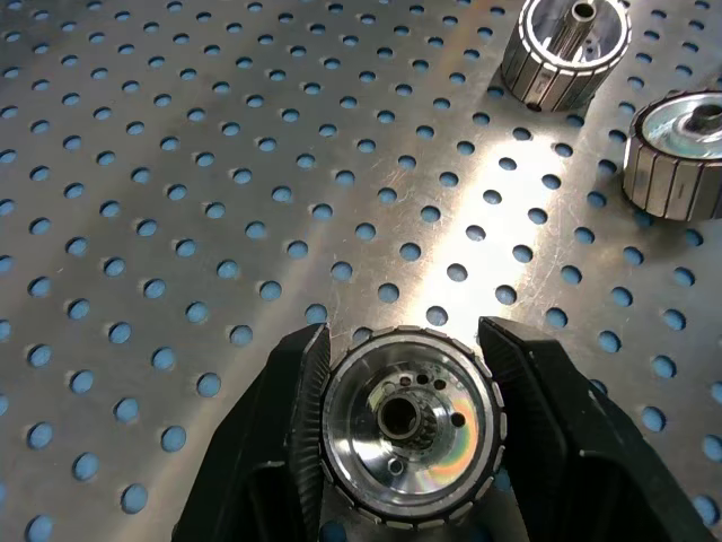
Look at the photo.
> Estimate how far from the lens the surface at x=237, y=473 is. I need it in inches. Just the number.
2.4
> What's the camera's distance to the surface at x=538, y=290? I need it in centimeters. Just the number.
14.0
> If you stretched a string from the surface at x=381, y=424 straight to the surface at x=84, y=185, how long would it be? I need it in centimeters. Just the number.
14.2
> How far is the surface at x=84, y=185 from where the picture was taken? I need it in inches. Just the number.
6.4
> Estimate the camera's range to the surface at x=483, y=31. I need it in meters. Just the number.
0.197
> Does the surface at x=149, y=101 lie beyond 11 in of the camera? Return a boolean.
false
